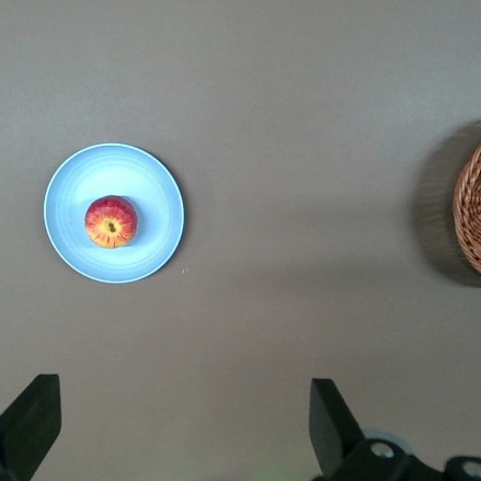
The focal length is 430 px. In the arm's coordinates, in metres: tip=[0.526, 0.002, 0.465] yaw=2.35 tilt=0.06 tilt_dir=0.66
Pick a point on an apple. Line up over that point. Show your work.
Apple: pixel (111, 216)
Spot straight below the gripper: (208, 238)
Offset right in the picture ≈ -0.125 m
Offset up in the picture ≈ 0.042 m
Picture right, in the arm's axes = (cos(yaw), sin(yaw)) = (cos(2.35), sin(2.35)) = (-0.703, 0.711)
Picture up, in the arm's axes = (-sin(yaw), cos(yaw)) = (-0.711, -0.703)
Move = offset right · picture right + offset up · picture up = -0.125 · (-0.703, 0.711) + 0.042 · (-0.711, -0.703) = (0.058, -0.118) m
Goal = tip + move = (0.526, 0.002) + (0.058, -0.118) = (0.584, -0.116) m
Length of the move = √(0.058² + (-0.118)²) = 0.131 m
Already lined up (within 0.02 m)? 0.131 ≥ 0.02, so no
